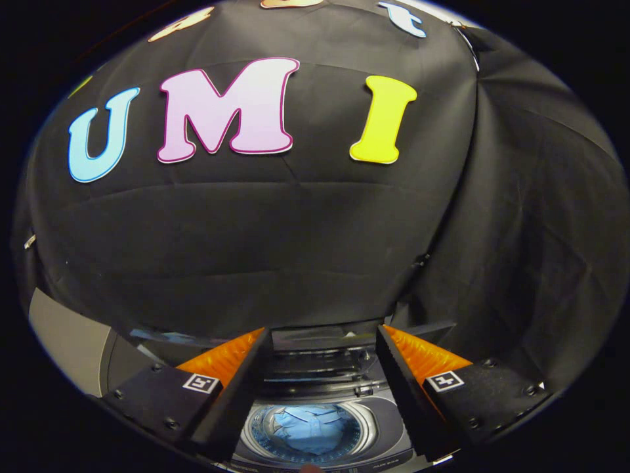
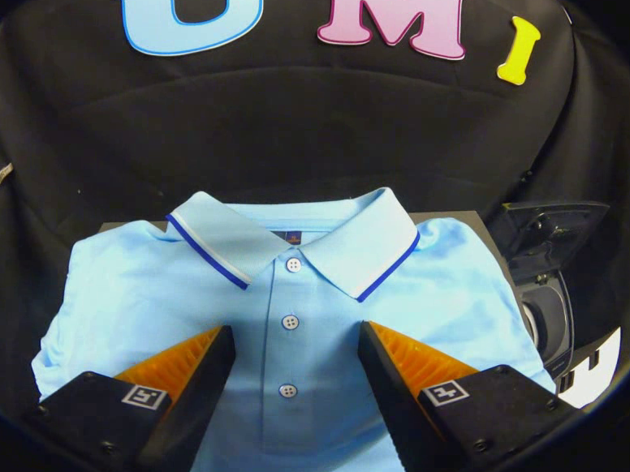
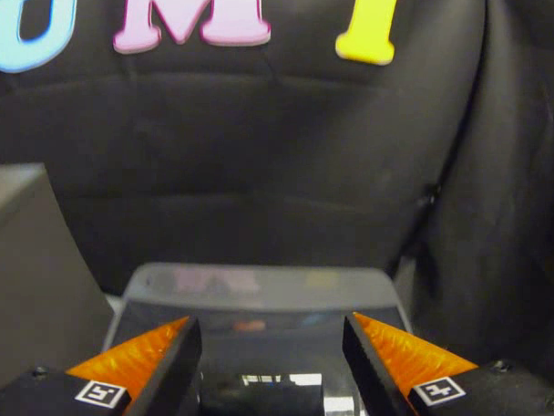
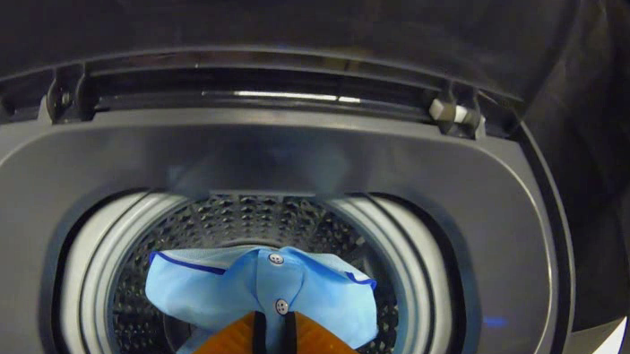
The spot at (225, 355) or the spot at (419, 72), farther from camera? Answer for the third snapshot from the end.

spot at (419, 72)

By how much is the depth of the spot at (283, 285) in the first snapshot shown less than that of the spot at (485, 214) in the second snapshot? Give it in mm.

283

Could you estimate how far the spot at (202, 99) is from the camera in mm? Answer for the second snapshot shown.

460

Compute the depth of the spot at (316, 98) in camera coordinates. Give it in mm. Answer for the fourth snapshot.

132

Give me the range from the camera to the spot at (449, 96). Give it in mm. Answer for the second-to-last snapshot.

664

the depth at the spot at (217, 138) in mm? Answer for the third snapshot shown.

681

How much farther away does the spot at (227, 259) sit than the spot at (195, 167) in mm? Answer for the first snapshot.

169

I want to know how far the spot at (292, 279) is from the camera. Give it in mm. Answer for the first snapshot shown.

721

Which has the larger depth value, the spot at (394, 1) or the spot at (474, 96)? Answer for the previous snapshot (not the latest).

spot at (474, 96)

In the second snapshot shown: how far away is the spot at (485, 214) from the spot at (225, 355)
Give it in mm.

1220

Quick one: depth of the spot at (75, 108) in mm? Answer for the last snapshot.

95

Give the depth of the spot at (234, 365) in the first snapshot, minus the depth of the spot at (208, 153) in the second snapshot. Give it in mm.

-492

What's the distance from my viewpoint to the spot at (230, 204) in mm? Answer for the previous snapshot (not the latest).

803

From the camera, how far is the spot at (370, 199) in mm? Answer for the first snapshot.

607

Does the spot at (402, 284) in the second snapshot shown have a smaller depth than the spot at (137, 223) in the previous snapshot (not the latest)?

yes

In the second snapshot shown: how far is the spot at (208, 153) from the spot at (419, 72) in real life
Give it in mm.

562

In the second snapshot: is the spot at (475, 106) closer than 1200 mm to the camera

yes

